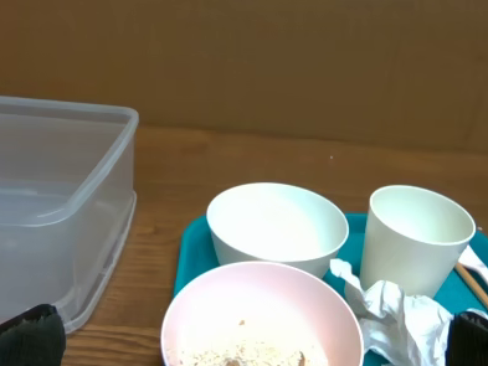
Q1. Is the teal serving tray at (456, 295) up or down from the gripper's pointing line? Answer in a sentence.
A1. Shift down.

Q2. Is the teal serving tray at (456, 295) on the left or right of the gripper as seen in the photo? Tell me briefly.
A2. My answer: right.

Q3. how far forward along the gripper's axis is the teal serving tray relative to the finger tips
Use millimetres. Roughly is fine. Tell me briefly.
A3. Roughly 197 millimetres.

